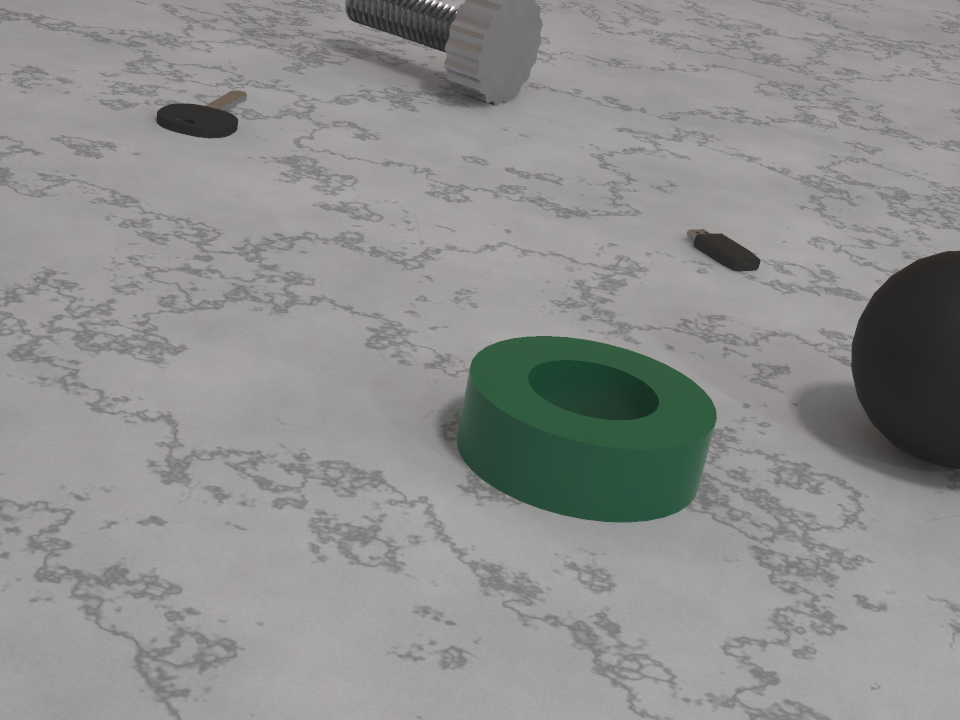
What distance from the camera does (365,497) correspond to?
36.6cm

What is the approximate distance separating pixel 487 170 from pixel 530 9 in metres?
0.110

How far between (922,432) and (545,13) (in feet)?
1.677

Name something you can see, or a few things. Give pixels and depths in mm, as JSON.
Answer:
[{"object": "bolt", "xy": [468, 38], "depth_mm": 663}, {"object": "plug", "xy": [724, 250], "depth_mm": 551}]

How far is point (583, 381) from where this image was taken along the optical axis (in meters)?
0.411

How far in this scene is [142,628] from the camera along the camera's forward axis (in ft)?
1.004

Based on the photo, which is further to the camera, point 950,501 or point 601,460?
point 950,501

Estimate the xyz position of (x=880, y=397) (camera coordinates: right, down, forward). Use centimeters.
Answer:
(10.2, 1.0, 41.8)

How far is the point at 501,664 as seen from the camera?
1.036ft

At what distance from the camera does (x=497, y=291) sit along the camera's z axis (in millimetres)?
494

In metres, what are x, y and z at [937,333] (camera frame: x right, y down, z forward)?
(0.113, -0.007, 0.405)

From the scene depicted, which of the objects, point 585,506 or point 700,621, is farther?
point 585,506

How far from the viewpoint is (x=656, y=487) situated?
37.5 centimetres

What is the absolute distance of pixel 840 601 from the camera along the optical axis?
361 millimetres

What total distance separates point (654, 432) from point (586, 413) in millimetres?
39

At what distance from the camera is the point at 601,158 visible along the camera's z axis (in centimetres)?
64.4

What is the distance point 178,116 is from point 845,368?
25.3 cm

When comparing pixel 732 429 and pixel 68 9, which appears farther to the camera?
pixel 68 9
